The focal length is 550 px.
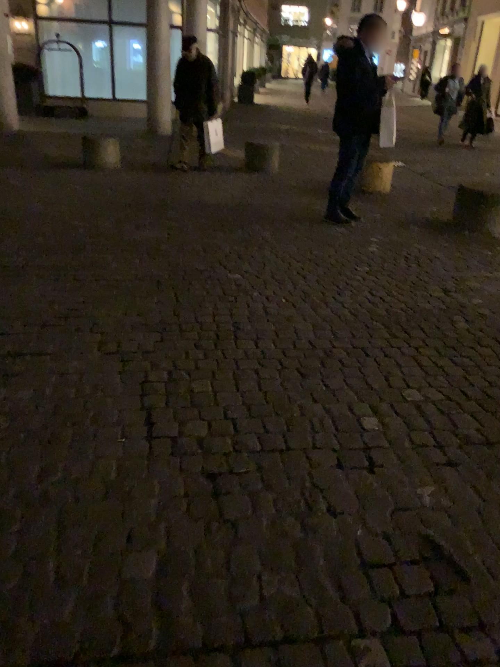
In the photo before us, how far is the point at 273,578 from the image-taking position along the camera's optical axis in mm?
1500

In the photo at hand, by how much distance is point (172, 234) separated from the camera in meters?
4.65

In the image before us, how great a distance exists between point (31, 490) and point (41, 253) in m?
2.63

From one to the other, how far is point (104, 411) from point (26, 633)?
960mm

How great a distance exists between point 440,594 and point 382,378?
3.96 feet

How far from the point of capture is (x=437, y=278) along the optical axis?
13.1ft

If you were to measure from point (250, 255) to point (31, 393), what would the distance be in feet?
7.53

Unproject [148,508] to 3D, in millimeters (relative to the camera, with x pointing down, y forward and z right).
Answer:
(567, 1724, -314)

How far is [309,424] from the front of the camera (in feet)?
7.20

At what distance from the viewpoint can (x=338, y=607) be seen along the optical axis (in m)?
1.43

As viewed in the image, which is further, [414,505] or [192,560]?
[414,505]

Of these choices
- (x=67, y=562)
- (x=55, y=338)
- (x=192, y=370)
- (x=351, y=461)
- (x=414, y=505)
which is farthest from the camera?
(x=55, y=338)

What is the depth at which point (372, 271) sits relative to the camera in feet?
13.4

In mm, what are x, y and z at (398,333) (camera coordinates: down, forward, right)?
(40, 3064, 829)

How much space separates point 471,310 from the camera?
3434 millimetres

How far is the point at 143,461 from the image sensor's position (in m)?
1.93

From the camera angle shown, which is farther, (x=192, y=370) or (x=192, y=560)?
(x=192, y=370)

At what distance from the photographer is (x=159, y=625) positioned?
1356mm

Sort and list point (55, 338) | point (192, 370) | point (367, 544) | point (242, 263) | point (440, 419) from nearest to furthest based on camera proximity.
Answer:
point (367, 544), point (440, 419), point (192, 370), point (55, 338), point (242, 263)

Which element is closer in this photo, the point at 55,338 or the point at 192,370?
the point at 192,370

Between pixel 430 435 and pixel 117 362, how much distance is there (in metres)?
1.41

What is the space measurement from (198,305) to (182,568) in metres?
1.93

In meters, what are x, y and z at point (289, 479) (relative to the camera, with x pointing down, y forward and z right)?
(0.52, 1.88, 0.14)
